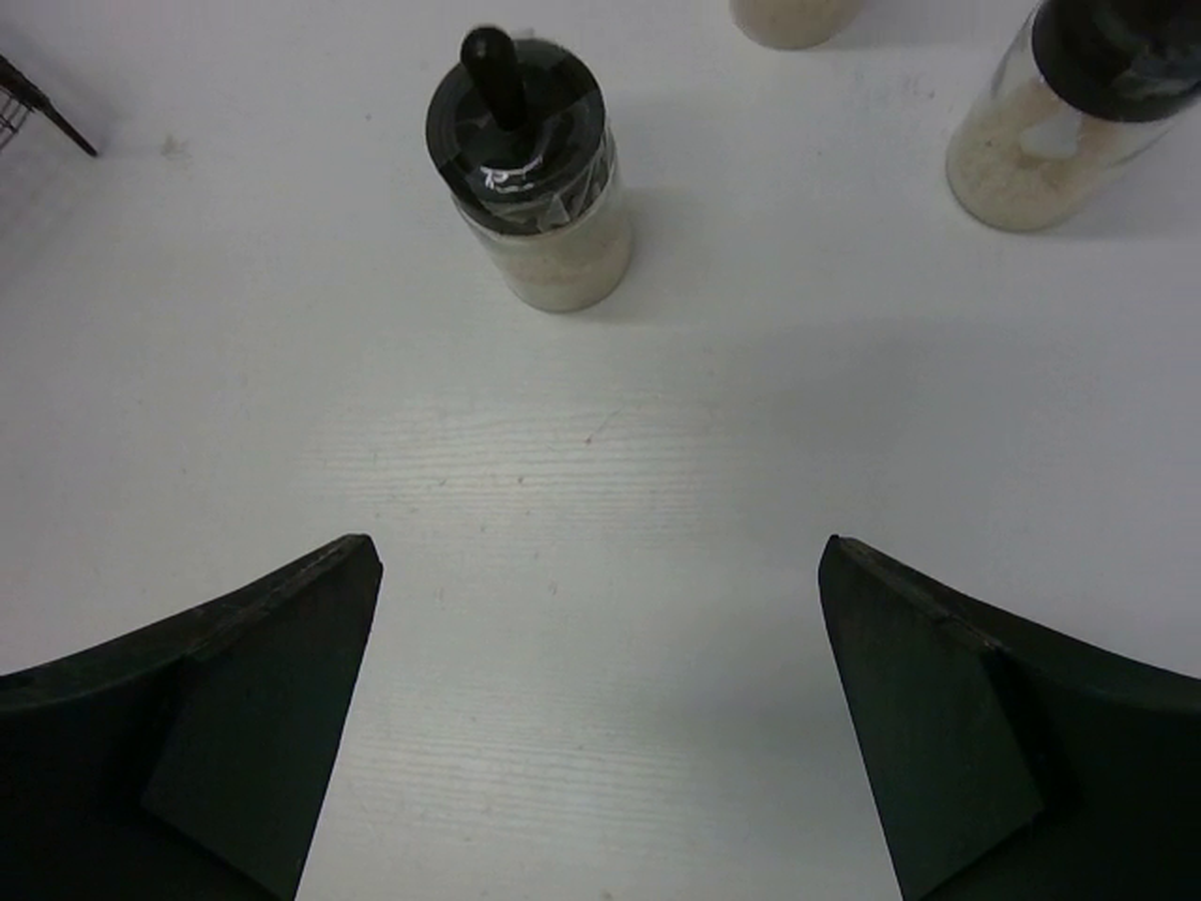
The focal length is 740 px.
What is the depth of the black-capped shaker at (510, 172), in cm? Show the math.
Actual span ≈ 5.8 cm
Edge pixels: (448, 190), (615, 144)
Span in pixels = √((615 − 448)² + (190 − 144)²) = 173 px
Distance from the camera = focal length × actual span ÷ span in pixels = 740 × 5.8 ÷ 173 = 24.8 cm
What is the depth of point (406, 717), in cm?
32.9
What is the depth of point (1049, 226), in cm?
32.0
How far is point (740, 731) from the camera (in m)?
0.311
